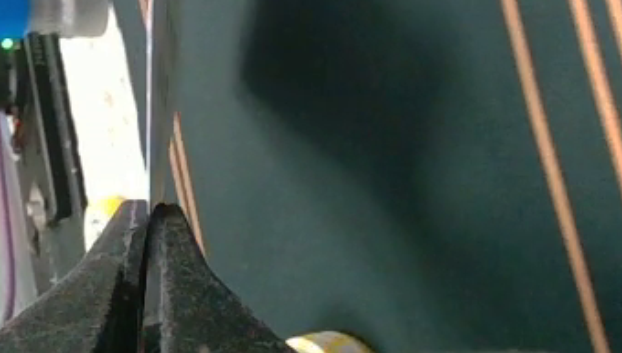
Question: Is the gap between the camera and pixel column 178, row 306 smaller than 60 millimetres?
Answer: No.

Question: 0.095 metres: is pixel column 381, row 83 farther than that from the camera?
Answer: Yes.

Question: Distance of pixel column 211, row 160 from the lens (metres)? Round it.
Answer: In camera coordinates, pixel column 211, row 160 has a depth of 0.25 metres.

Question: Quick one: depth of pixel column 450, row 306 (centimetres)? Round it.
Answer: In camera coordinates, pixel column 450, row 306 has a depth of 17 centimetres.

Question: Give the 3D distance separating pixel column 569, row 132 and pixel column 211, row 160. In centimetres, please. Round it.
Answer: Measured point to point, pixel column 569, row 132 and pixel column 211, row 160 are 14 centimetres apart.

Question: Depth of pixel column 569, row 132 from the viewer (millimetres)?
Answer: The camera sees pixel column 569, row 132 at a depth of 134 millimetres.

